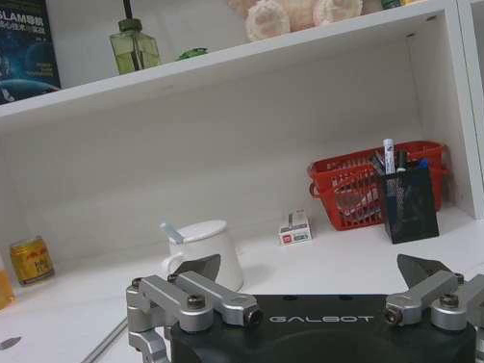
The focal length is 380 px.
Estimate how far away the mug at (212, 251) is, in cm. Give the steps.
Real span ≈ 9.5 cm
Endpoints: (170, 241), (237, 257)
Span in pixels = sqrt((237 - 170)^2 + (257 - 241)^2) = 69 px
Depth = focal length * real span / span in pixels = 380 * 9.5 / 69 = 52.3 cm
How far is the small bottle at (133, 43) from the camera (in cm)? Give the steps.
Real span ≈ 8.1 cm
Endpoints: (112, 49), (154, 38)
Span in pixels = sqrt((154 - 112)^2 + (49 - 38)^2) = 43 px
Depth = focal length * real span / span in pixels = 380 * 8.1 / 43 = 71.6 cm
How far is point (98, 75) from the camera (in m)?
0.837
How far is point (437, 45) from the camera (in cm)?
61.3
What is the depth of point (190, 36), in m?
0.811
